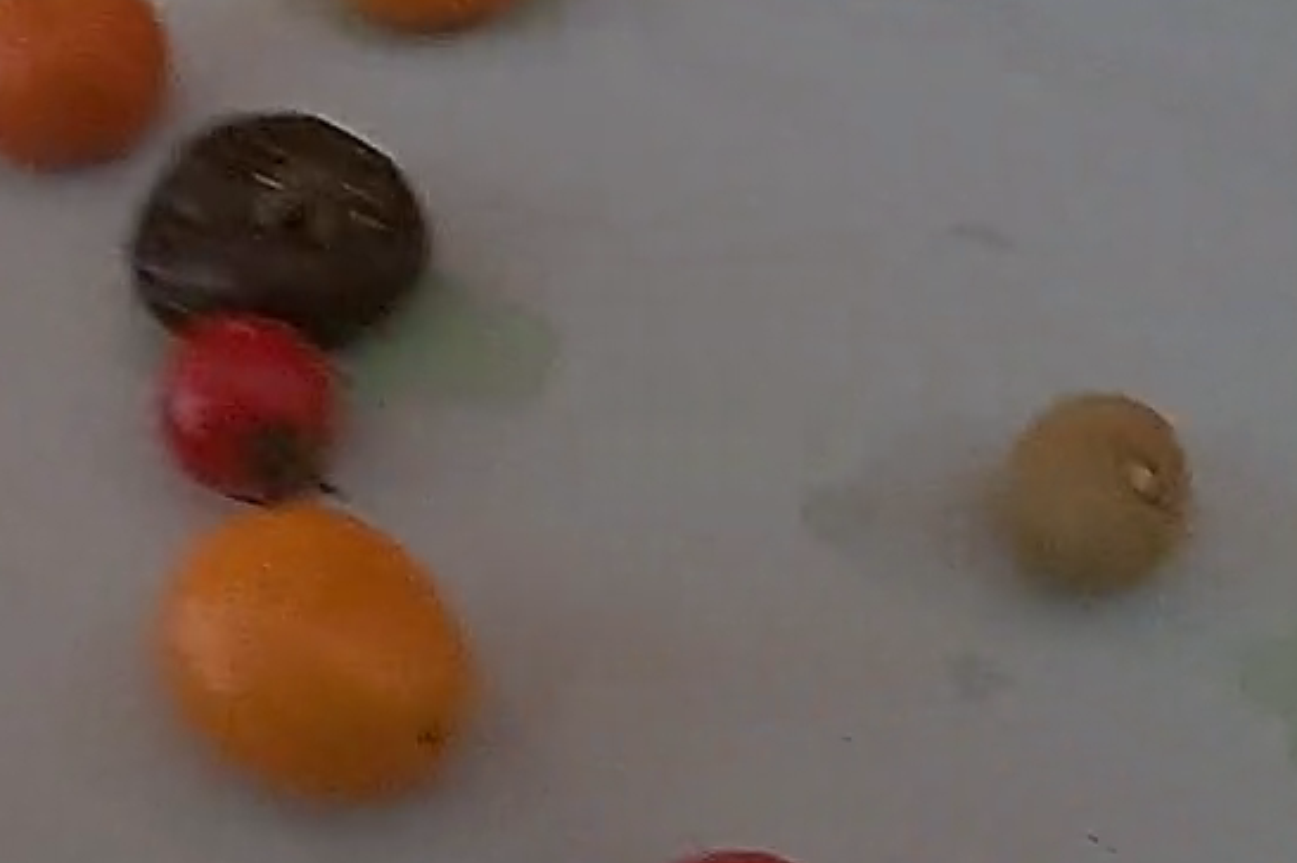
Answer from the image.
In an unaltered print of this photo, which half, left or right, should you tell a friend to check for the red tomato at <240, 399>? Left.
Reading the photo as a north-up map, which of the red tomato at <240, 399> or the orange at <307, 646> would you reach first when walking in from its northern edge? The red tomato.
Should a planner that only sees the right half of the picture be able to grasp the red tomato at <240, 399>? No.
